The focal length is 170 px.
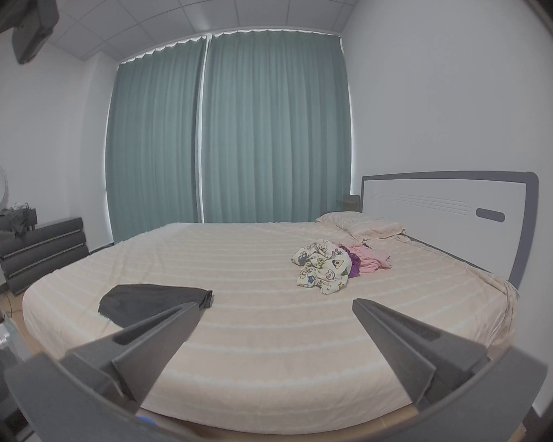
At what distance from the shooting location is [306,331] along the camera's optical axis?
36.6cm

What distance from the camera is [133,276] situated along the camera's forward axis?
0.55 meters

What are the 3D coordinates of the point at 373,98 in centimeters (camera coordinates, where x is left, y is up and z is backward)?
(-93.3, 116.0, -125.8)

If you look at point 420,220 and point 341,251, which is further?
point 420,220

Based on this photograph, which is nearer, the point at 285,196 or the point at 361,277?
the point at 361,277

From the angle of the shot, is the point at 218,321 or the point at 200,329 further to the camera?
the point at 218,321

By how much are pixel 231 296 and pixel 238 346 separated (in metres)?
0.20

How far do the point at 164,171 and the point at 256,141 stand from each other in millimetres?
1193

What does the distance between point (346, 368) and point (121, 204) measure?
9.357 ft

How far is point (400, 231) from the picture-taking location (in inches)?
41.15

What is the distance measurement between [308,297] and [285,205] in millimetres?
1506

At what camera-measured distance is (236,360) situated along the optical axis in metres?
0.28

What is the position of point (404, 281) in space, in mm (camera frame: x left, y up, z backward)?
(-492, -231, -534)

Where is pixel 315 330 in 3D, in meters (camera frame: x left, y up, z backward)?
(-0.097, -0.269, -0.368)

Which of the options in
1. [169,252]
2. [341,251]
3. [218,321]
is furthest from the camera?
[169,252]

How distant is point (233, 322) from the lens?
1.286 ft

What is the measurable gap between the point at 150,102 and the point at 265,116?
1571 mm

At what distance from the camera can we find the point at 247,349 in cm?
30.9

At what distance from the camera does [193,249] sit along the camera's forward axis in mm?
902

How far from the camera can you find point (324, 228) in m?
1.31

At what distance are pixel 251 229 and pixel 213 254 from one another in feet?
1.95

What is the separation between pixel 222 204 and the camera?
6.253 ft

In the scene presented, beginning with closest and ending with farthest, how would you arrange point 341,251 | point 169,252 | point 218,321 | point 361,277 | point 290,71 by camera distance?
point 218,321 < point 361,277 < point 341,251 < point 169,252 < point 290,71
